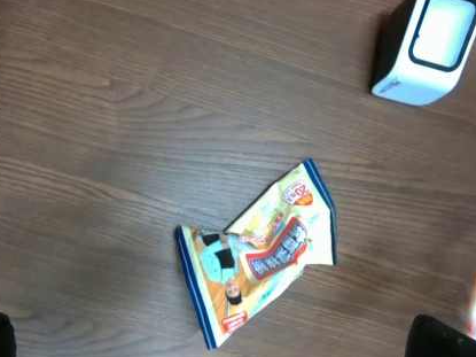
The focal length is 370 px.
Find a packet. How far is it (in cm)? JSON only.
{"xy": [244, 261], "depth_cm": 41.6}
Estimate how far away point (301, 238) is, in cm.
41.5
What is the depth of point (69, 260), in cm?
43.0
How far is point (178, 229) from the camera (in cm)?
44.1
